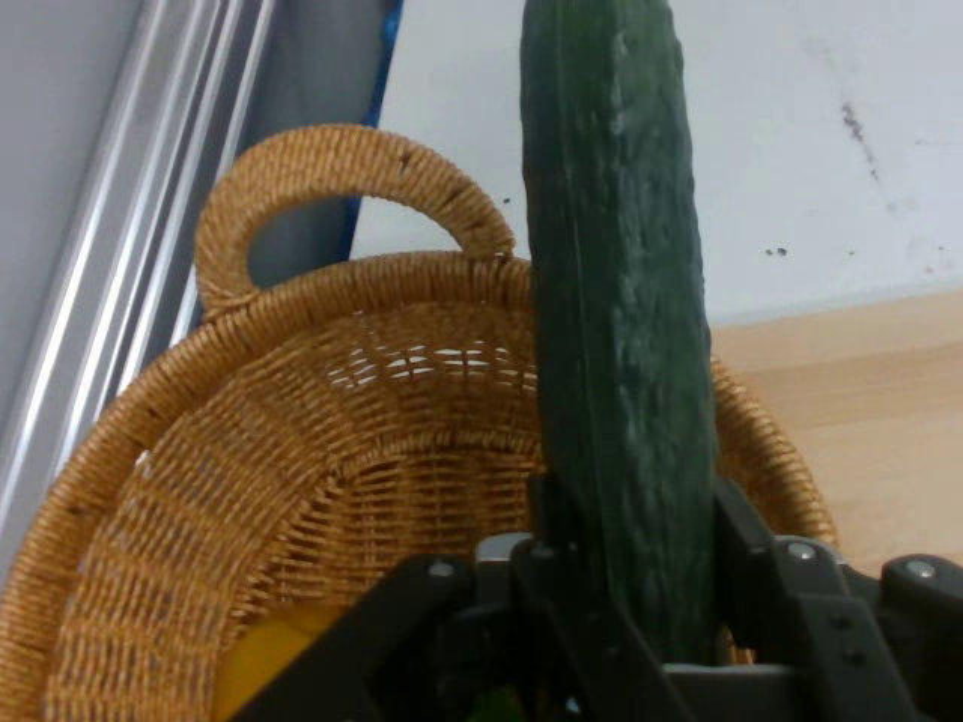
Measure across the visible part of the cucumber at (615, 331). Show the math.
True size ≈ 3.0 cm
Edges: (536, 337), (707, 325)
Apparent size = √((707 - 536)² + (337 - 325)²) = 171 px
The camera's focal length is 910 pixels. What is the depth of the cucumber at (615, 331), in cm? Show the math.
Distance from the camera = focal length × true size / apparent size = 910 × 3.0 / 171 = 16.0 cm
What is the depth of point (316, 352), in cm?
32.9
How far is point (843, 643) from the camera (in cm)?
10.4
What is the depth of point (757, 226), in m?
0.367
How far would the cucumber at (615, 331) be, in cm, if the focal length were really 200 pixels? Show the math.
Distance from the camera = focal length × true size / apparent size = 200 × 3.0 / 171 = 3.5 cm
